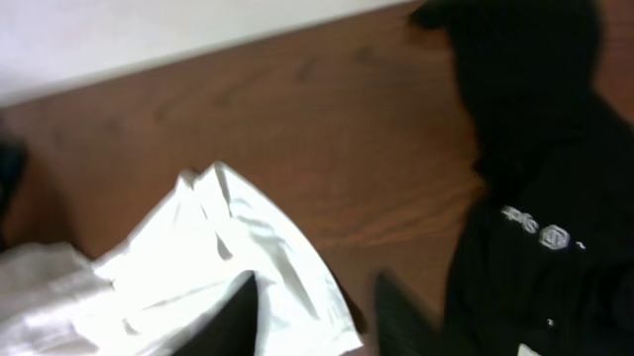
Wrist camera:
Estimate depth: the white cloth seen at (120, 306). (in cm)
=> That's 42.7 centimetres.
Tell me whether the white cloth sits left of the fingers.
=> yep
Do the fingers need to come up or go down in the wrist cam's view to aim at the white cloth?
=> Down.
